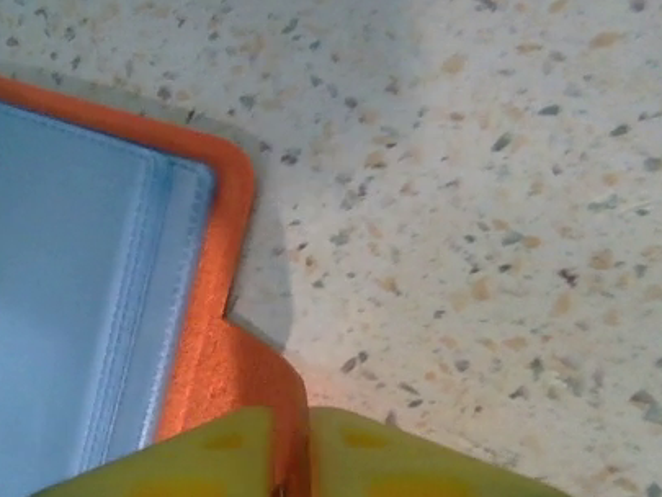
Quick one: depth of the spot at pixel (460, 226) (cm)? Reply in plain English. About 10.2 cm.
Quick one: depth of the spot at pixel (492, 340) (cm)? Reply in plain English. About 10.2 cm.
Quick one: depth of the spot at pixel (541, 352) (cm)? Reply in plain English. About 10.0 cm.
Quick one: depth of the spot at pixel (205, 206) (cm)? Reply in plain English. About 11.0 cm.
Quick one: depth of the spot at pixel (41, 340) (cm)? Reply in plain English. About 11.6 cm.
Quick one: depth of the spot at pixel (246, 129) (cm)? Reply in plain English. About 11.0 cm.
